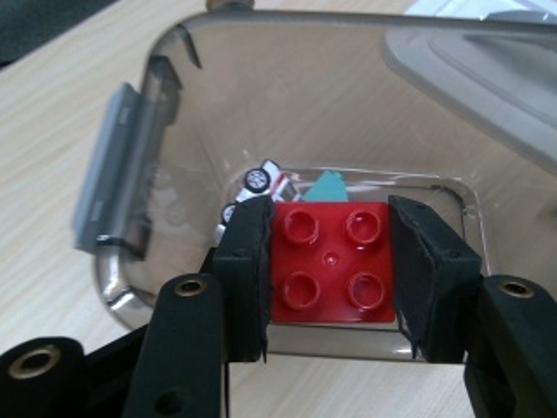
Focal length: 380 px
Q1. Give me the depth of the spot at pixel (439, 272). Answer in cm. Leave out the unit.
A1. 7

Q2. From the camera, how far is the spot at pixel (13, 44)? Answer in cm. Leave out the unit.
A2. 125

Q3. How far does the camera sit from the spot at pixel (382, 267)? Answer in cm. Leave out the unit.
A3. 10

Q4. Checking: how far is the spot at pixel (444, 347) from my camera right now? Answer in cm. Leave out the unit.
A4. 8

